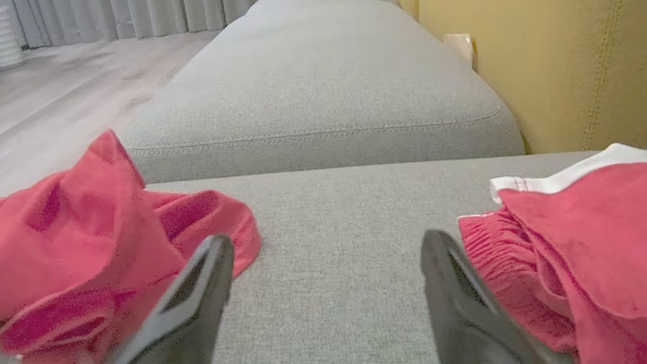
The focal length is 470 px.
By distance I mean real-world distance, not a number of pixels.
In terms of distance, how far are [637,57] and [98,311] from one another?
54.0cm

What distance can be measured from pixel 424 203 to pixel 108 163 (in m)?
0.20

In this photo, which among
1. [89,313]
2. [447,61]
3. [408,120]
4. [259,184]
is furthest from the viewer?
[447,61]

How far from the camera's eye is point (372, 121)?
59.4 centimetres

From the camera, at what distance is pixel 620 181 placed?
0.745ft

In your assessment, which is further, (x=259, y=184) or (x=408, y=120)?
(x=408, y=120)

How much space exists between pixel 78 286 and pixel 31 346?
3.0cm

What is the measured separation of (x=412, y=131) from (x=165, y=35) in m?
3.52

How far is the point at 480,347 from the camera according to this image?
7.5 cm

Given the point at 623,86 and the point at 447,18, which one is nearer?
the point at 623,86

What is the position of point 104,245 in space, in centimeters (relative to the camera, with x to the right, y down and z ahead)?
(-11.3, 3.3, 23.8)

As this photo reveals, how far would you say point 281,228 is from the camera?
298 millimetres

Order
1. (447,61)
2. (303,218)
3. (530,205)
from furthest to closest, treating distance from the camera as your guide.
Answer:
(447,61) → (303,218) → (530,205)

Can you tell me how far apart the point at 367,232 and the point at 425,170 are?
0.406ft

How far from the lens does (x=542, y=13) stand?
1.926 ft

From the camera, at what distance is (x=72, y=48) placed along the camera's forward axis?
11.442 ft

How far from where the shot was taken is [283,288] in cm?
24.1

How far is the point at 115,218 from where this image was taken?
0.22 meters

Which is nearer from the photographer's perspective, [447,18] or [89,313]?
[89,313]

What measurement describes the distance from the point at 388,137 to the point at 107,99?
6.277 feet

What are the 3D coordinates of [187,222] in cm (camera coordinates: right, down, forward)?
(-8.1, 2.5, 27.7)

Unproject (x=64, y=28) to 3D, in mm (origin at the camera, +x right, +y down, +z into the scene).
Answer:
(-2016, -1195, 3663)

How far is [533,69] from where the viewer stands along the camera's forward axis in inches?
24.21
